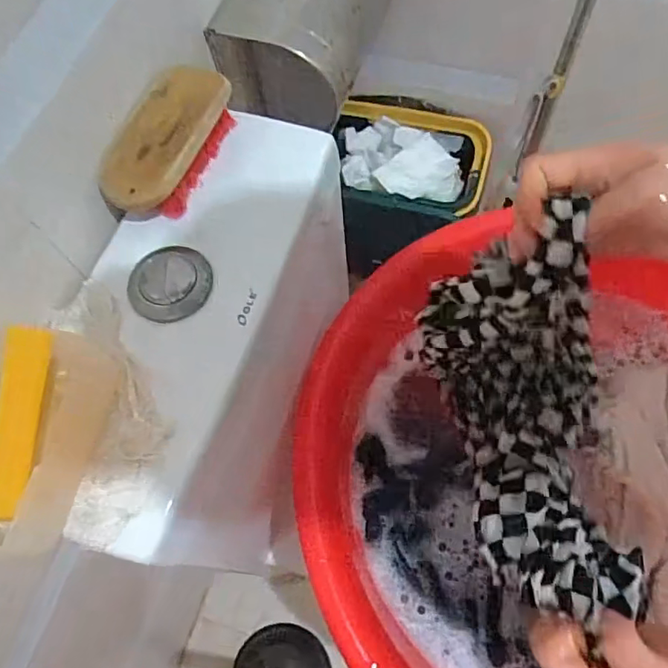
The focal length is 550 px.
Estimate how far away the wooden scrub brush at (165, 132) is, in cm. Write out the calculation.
Edges: (212, 70), (117, 219)
Real span parallel to the image plane ≈ 13.1 cm
Span in pixels = √((212 - 117)² + (219 - 70)²) = 177 px
Depth = focal length × real span / span in pixels = 550 × 13.1 / 177 = 40.7 cm
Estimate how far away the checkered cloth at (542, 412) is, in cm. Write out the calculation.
Edges: (566, 194), (630, 619)
Real span parallel to the image plane ≈ 27.2 cm
Span in pixels = √((630 - 566)² + (619 - 194)²) = 430 px
Depth = focal length × real span / span in pixels = 550 × 27.2 / 430 = 34.8 cm
